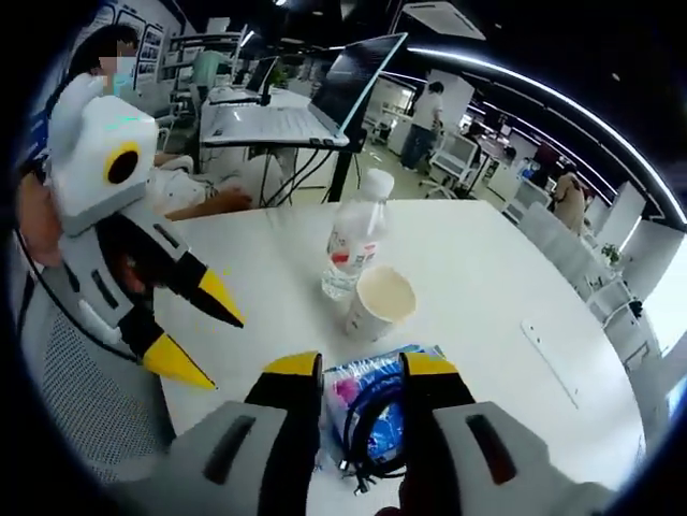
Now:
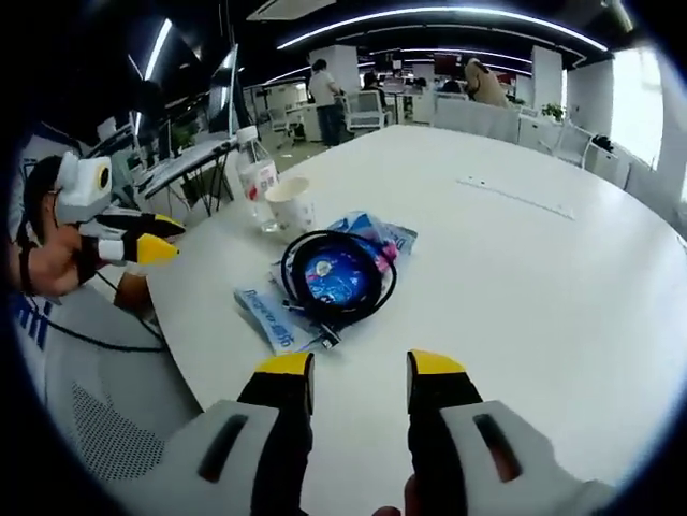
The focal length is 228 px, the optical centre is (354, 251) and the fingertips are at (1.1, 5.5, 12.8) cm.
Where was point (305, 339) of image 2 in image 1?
[333, 475]
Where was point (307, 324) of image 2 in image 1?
[340, 457]
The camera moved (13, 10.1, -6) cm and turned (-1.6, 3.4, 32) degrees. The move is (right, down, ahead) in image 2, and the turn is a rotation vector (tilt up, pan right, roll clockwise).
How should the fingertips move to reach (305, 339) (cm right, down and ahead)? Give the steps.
Same point in image 1: (333, 475)
Lens distortion: too large to triangulate
Depth by eye: about 20.0 cm
Right of the camera: about -4.7 cm
Down from the camera: about 8.3 cm
From the fingertips = (right, down, depth) - fingertips = (-4.7, 8.3, 20.0) - (1.1, 5.5, 12.8) = (-5.8, 2.8, 7.2) cm
If I closed now, would that point be between the fingertips? no
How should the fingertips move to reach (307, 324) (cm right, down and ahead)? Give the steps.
Same point in image 1: (340, 457)
Lens distortion: too large to triangulate
Depth by eye: about 21.4 cm
Right of the camera: about -4.7 cm
Down from the camera: about 7.2 cm
From the fingertips = (right, down, depth) - fingertips = (-4.7, 7.2, 21.4) - (1.1, 5.5, 12.8) = (-5.8, 1.7, 8.6) cm
If I closed now, would that point be between the fingertips? no
